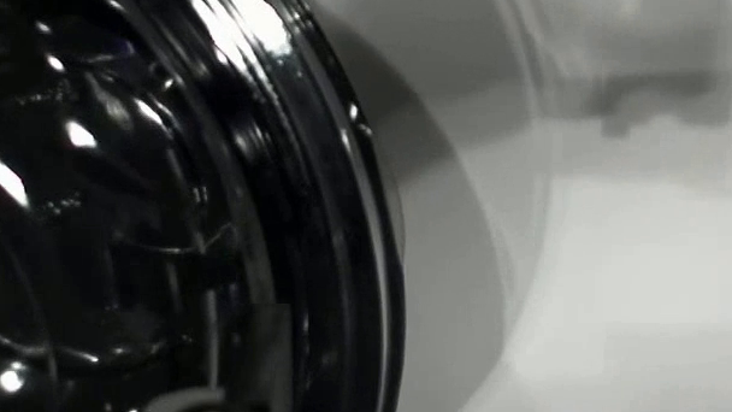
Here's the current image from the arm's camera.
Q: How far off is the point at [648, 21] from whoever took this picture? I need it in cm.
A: 26.9cm
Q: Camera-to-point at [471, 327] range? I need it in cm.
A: 30.6cm
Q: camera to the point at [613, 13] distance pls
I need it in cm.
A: 27.1cm
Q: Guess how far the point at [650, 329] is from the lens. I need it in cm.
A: 29.5cm
